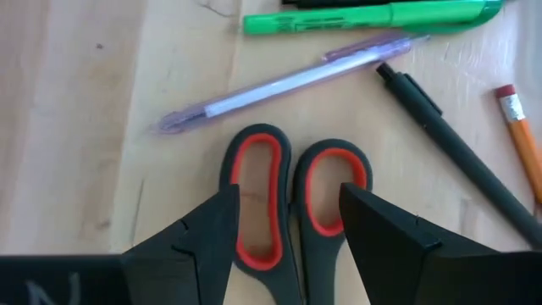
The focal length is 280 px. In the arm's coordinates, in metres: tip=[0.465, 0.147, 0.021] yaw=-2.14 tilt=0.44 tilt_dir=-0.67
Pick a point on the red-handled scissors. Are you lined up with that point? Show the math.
Red-handled scissors: pixel (302, 202)
Where the gripper would land: (291, 195)
Gap right in the picture ≈ 0.006 m
Gap up in the picture ≈ -0.003 m
Picture right, in the arm's axes = (cos(yaw), sin(yaw)) = (cos(-2.14), sin(-2.14)) = (-0.539, -0.842)
Picture up, in the arm's axes = (-sin(yaw), cos(yaw)) = (0.842, -0.539)
Move = gap right × picture right + gap up × picture up = 0.006 × (-0.539, -0.842) + (-0.003) × (0.842, -0.539) = (-0.006, -0.003) m
New position = tip + move = (0.465, 0.147) + (-0.006, -0.003) = (0.459, 0.144) m
Length of the move = √((-0.006)² + (-0.003)²) = 0.007 m
Lined up (within 0.02 m)? 0.007 < 0.02, so yes
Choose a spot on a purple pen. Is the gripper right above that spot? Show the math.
Purple pen: pixel (288, 80)
Where the gripper would land: (291, 195)
Gap right in the picture ≈ -0.001 m
Gap up in the picture ≈ 0.053 m
Picture right, in the arm's axes = (cos(yaw), sin(yaw)) = (cos(-2.14), sin(-2.14)) = (-0.539, -0.842)
Picture up, in the arm's axes = (-sin(yaw), cos(yaw)) = (0.842, -0.539)
Move = gap right × picture right + gap up × picture up = -0.001 × (-0.539, -0.842) + 0.053 × (0.842, -0.539) = (0.045, -0.028) m
New position = tip + move = (0.465, 0.147) + (0.045, -0.028) = (0.510, 0.119) m
Length of the move = √(0.045² + (-0.028)²) = 0.053 m
Lined up (within 0.02 m)? 0.053 ≥ 0.02, so no
